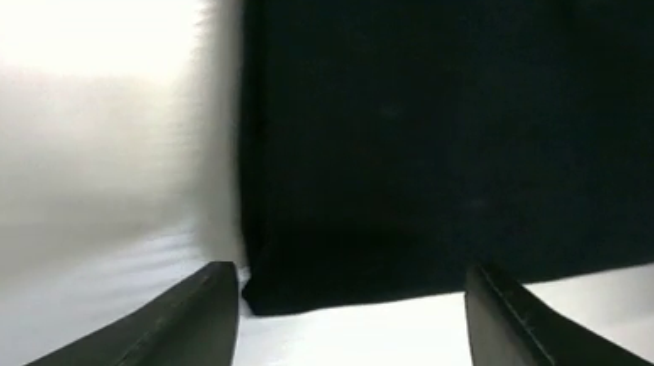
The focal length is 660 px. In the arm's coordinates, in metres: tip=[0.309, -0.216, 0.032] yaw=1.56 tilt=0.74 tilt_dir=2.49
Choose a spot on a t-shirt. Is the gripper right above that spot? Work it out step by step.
T-shirt: at (541, 43)
Going straight down, the gripper lands at: (304, 240)
Gap right in the picture ≈ 0.074 m
Gap up in the picture ≈ 0.047 m
Picture right, in the arm's axes = (cos(yaw), sin(yaw)) = (cos(1.56), sin(1.56)) = (0.011, 1.000)
Picture up, in the arm's axes = (-sin(yaw), cos(yaw)) = (-1.000, 0.011)
Move = gap right · picture right + gap up · picture up = 0.074 · (0.011, 1.000) + 0.047 · (-1.000, 0.011) = (-0.046, 0.075) m
Goal = tip + move = (0.309, -0.216) + (-0.046, 0.075) = (0.263, -0.141) m
Length of the move = √((-0.046)² + 0.075²) = 0.088 m
Lined up (within 0.02 m)? 0.088 ≥ 0.02, so no
